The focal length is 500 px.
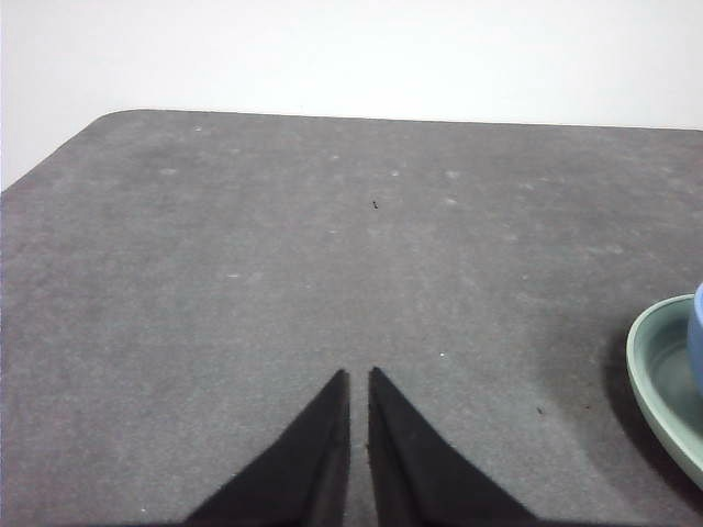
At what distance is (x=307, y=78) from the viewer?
0.686 meters

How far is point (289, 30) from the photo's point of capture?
25.72 inches

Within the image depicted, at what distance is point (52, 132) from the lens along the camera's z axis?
2.315 feet

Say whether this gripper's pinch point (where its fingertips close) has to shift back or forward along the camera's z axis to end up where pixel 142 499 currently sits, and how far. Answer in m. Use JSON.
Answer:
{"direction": "forward", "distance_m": 0.100}

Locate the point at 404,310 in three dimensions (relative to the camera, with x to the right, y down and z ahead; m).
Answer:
(0.031, 0.032, 0.346)

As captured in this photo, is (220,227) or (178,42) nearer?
(220,227)

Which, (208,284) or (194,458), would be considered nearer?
(194,458)

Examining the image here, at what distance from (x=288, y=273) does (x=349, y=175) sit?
200 mm

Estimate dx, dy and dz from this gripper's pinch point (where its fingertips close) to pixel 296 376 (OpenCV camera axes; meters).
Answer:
(-0.038, 0.035, 0.167)

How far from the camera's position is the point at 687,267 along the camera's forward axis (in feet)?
1.358

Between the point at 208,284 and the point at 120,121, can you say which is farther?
the point at 120,121

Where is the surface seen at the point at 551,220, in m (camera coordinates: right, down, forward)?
(0.183, -0.042, 0.476)

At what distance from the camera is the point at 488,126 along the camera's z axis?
28.28 inches

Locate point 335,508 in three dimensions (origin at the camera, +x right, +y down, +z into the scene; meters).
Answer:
(-0.005, 0.048, 0.098)

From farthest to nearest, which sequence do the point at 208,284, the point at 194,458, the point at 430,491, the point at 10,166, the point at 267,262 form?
the point at 10,166 > the point at 267,262 > the point at 208,284 > the point at 194,458 > the point at 430,491

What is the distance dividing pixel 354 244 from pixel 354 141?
0.261 meters

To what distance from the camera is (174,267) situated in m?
0.378

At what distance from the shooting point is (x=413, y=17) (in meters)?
0.652

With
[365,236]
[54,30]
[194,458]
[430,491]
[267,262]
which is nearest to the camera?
[430,491]

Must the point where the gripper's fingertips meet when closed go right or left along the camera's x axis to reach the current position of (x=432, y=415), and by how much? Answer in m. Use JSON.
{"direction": "right", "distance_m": 0.038}

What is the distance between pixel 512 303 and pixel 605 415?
10.3cm

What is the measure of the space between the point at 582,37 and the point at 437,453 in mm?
742

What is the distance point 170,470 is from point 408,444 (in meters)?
0.192

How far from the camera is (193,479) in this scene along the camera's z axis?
23.3 centimetres

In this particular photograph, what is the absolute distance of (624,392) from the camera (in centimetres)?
29.1

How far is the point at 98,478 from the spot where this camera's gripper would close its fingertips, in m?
0.177

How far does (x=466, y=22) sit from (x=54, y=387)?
0.625 m
